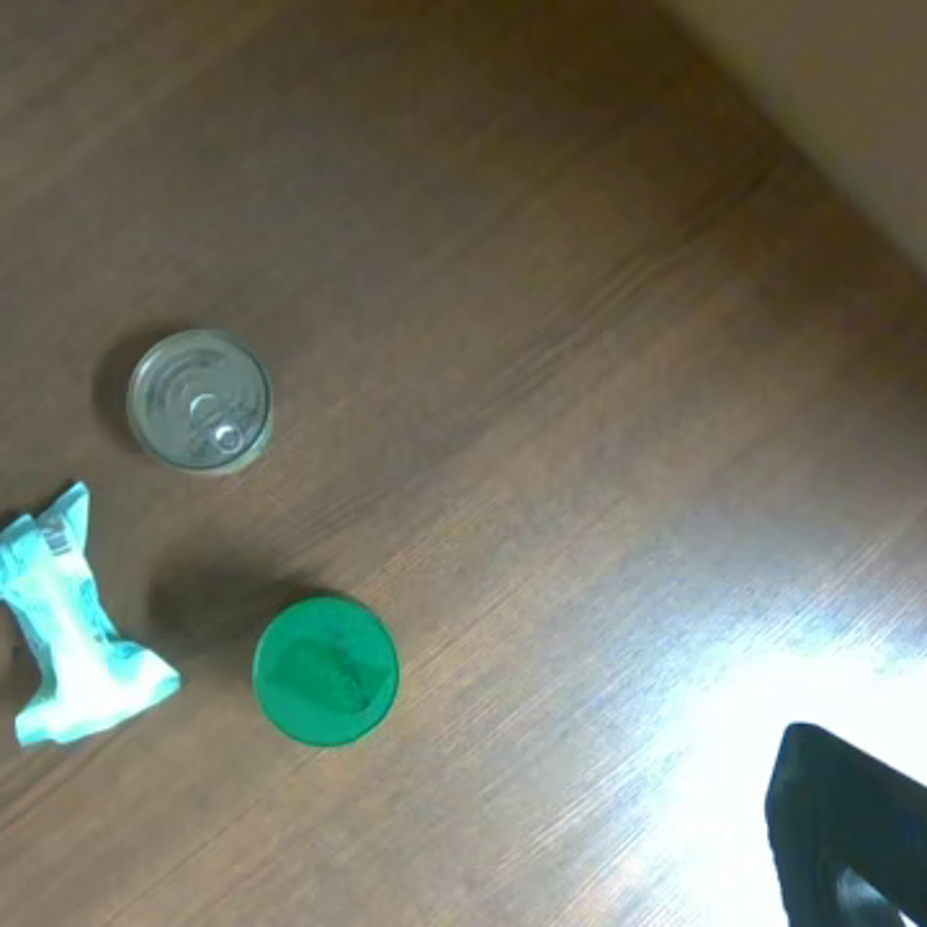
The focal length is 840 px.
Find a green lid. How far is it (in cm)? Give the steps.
Location: (323, 665)
Edge pixels: (325, 598), (325, 745)
Apparent span = 745 - 598 = 147 px
Actual span ≈ 6.4 cm
Depth = focal length · actual span / apparent span = 840 · 6.4 / 147 = 36.6 cm
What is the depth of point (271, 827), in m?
0.44
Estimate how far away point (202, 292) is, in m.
0.48
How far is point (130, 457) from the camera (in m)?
0.47
